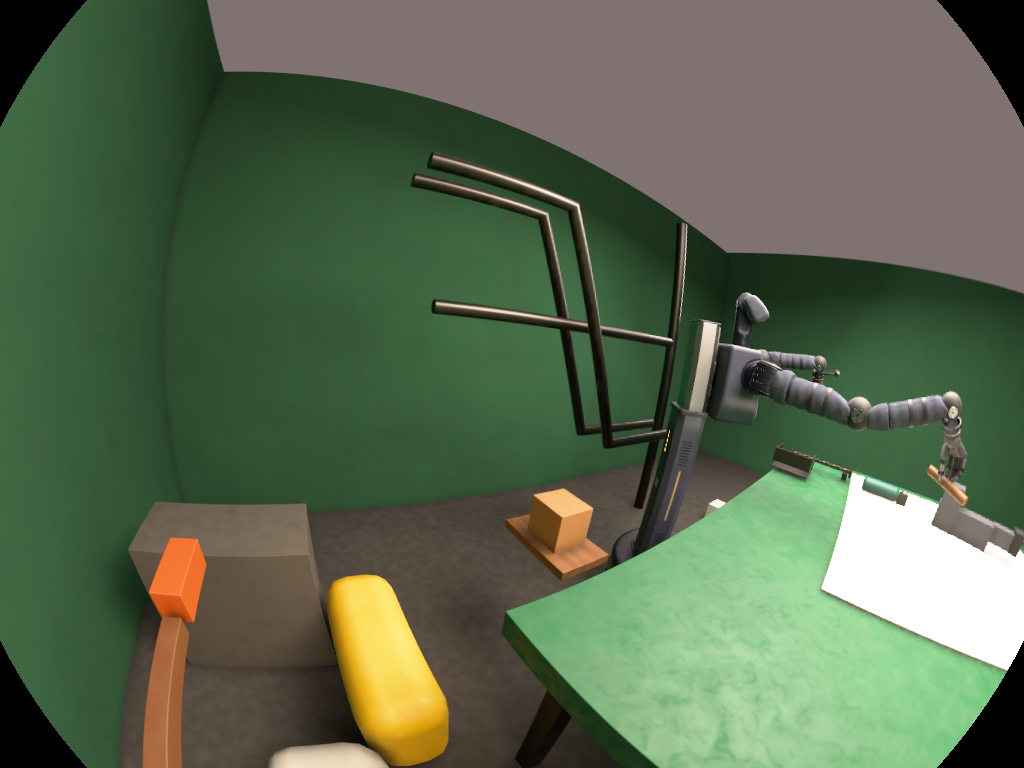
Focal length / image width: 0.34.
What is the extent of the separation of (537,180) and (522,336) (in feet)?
3.338

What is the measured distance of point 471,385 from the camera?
2.002 m

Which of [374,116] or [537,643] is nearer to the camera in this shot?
[537,643]

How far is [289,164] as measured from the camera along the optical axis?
1.198 metres

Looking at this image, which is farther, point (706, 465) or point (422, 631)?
point (706, 465)

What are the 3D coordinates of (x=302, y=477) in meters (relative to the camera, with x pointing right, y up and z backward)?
(-1.124, -0.502, -1.572)

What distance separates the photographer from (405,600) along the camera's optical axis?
1178mm

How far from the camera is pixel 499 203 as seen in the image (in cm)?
106.3

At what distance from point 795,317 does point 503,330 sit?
309.1 cm

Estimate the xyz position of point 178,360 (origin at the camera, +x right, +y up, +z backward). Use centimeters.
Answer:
(-161.2, 11.4, -111.2)

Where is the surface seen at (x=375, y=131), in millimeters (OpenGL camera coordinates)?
(-713, 1319, -1368)

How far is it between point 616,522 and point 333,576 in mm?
1658

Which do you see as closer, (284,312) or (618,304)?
(284,312)

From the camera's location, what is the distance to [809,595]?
38.5cm

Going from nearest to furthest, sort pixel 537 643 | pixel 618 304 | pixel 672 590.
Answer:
1. pixel 537 643
2. pixel 672 590
3. pixel 618 304

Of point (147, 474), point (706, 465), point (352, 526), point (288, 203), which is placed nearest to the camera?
point (147, 474)

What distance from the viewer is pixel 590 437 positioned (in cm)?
263.6

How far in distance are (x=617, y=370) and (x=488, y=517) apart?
1.496m

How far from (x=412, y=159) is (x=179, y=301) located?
1396 millimetres

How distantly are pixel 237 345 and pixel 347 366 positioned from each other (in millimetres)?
591

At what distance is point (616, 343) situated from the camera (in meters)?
2.571

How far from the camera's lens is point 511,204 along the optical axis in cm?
108.1

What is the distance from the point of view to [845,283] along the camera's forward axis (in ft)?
7.094
